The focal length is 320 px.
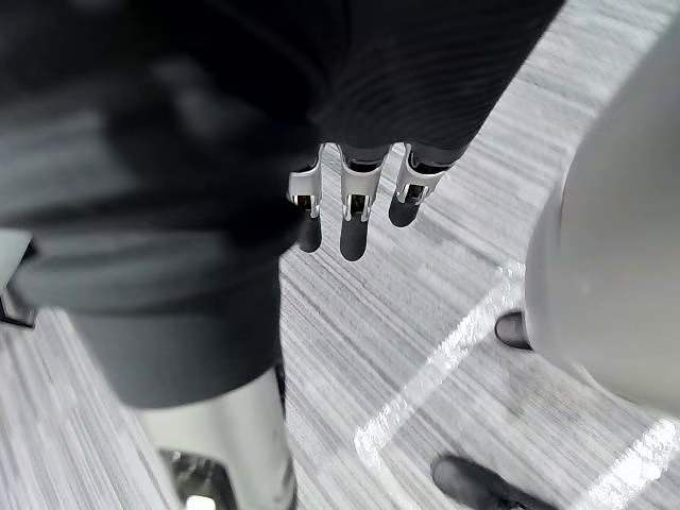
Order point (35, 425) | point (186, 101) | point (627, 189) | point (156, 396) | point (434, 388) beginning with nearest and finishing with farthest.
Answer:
1. point (186, 101)
2. point (156, 396)
3. point (627, 189)
4. point (434, 388)
5. point (35, 425)

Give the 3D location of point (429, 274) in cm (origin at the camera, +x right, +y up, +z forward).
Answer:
(18.1, -1.3, 58.3)

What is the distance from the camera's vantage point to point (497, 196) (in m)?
0.568

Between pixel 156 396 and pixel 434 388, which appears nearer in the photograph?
pixel 156 396

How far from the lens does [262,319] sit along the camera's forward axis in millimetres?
70

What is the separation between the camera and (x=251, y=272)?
2.38 inches

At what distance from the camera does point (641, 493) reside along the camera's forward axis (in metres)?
0.401

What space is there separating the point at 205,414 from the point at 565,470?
0.569 m

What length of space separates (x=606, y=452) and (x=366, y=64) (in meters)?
0.593

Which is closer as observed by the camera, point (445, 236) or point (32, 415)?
point (445, 236)

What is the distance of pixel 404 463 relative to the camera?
1.748 feet

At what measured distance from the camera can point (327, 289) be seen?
66.3 centimetres

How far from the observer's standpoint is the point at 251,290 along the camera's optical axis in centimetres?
6.4

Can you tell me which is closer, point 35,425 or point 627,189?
point 627,189

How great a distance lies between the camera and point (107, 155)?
0.047 metres

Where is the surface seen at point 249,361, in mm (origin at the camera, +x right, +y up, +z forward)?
(-18, -21, 71)

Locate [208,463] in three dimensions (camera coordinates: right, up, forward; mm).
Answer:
(-28, -46, 76)

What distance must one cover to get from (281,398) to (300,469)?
628mm

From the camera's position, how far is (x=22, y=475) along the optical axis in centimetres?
95.9

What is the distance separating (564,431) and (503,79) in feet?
1.826

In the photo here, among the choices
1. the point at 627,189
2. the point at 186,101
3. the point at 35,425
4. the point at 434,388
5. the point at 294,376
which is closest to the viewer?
the point at 186,101

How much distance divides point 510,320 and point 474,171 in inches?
10.87

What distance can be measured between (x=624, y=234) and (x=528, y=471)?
1.510 ft
